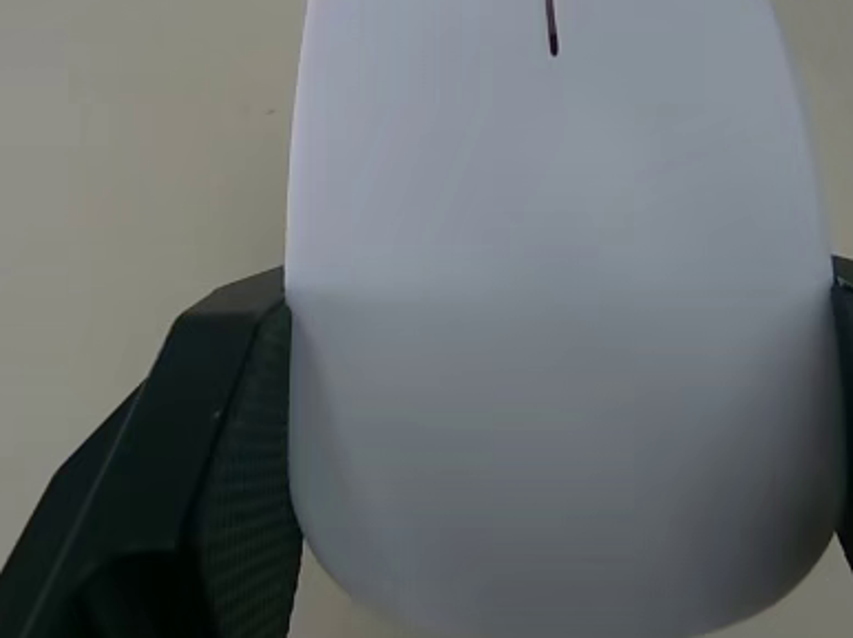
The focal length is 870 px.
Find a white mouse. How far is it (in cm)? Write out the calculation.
Position in the image: (569, 398)
Endpoints: (287, 247), (824, 235)
Apparent size = sqrt((824 - 287)^2 + (247 - 235)^2) = 537 px
Real size: about 5.3 cm
Depth = focal length * real size / apparent size = 870 * 5.3 / 537 = 8.6 cm
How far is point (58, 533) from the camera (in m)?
0.063
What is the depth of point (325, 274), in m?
0.083
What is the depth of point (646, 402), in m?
0.078
